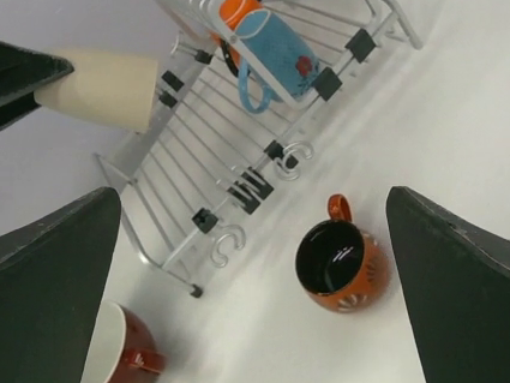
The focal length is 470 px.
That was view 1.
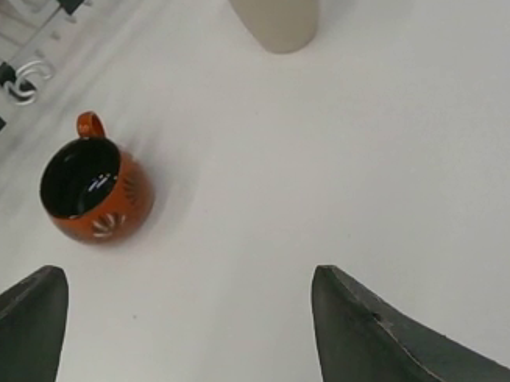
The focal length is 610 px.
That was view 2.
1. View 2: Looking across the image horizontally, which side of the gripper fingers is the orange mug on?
left
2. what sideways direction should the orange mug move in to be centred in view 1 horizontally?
left
